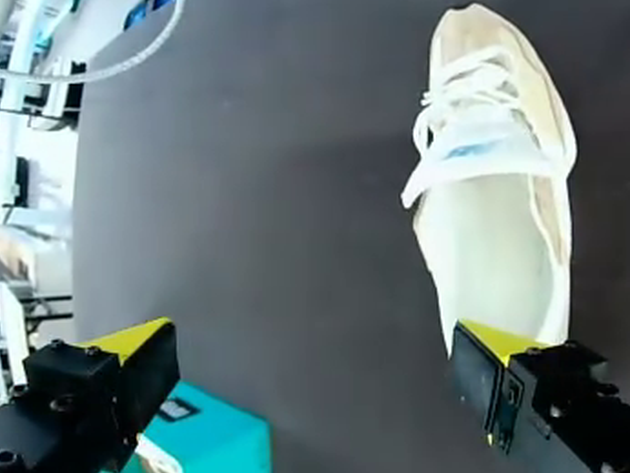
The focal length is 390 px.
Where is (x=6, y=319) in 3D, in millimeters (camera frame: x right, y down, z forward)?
(-1779, 564, 1681)

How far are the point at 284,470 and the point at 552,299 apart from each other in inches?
15.55

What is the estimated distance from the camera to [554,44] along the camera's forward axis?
0.823ft

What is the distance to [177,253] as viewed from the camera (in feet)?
1.759

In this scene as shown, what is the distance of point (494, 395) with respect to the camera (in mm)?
79

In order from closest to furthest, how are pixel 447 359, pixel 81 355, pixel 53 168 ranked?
pixel 81 355
pixel 447 359
pixel 53 168

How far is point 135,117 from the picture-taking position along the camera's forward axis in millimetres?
616

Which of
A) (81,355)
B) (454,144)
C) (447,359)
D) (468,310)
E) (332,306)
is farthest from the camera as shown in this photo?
(332,306)

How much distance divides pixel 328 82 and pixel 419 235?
23.6 centimetres

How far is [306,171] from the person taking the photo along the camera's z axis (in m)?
0.402

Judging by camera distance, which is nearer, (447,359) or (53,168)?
(447,359)

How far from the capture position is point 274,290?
43.1 centimetres

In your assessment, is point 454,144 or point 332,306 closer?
point 454,144

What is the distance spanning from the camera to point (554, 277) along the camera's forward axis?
200 millimetres

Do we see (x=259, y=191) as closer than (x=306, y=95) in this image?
No

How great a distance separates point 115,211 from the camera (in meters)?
0.655

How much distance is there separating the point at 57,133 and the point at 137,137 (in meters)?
3.283

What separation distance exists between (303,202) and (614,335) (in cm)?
32.9

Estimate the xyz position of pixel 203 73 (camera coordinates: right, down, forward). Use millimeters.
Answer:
(-164, -232, 505)

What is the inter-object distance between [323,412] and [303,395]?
30 mm

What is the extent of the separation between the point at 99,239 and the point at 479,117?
0.740 metres

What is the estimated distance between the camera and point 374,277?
361 mm

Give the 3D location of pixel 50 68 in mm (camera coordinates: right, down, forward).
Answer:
(-3168, -1859, 3443)
